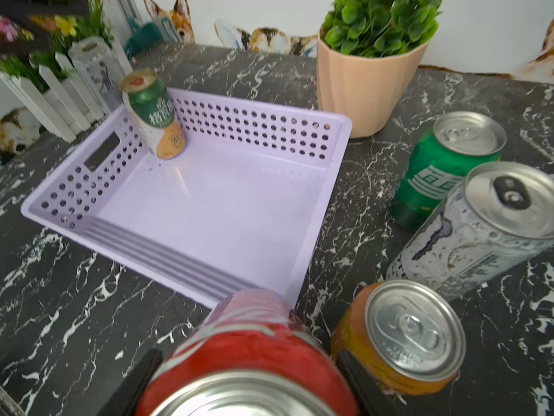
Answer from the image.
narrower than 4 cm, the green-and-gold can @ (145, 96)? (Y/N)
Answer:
N.
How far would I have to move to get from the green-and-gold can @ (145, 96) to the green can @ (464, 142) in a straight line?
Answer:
~37.2 cm.
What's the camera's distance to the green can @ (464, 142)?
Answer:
~21.7 cm.
